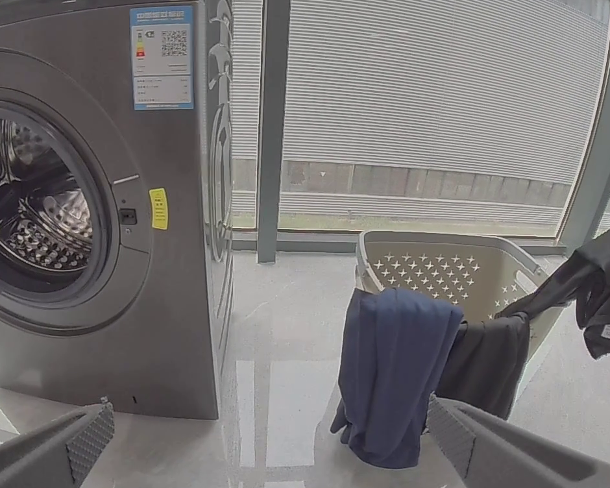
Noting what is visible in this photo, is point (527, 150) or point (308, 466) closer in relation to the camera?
point (308, 466)

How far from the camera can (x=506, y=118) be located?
1.211 metres

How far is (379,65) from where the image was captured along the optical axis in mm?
1063

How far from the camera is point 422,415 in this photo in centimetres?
53.8

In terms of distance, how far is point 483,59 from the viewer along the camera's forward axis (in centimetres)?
108.5

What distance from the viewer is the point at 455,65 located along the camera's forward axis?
3.572ft

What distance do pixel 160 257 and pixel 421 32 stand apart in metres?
1.127

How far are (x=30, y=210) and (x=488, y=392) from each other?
100.9 cm

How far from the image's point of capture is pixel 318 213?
51.81 inches

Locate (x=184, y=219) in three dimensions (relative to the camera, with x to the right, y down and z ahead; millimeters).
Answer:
(-148, -31, 397)

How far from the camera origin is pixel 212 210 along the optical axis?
18.18 inches

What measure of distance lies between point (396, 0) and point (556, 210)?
4.077 feet

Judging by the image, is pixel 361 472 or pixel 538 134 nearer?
pixel 361 472

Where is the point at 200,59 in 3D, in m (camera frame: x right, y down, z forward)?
(-0.107, -0.196, 0.316)

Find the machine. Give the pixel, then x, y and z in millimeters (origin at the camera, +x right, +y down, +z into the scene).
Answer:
(171,311), at (-196, 102, 469)

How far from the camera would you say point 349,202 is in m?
1.309

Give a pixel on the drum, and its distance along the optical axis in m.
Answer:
(24,200), 0.634 m

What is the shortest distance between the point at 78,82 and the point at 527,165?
1611 mm
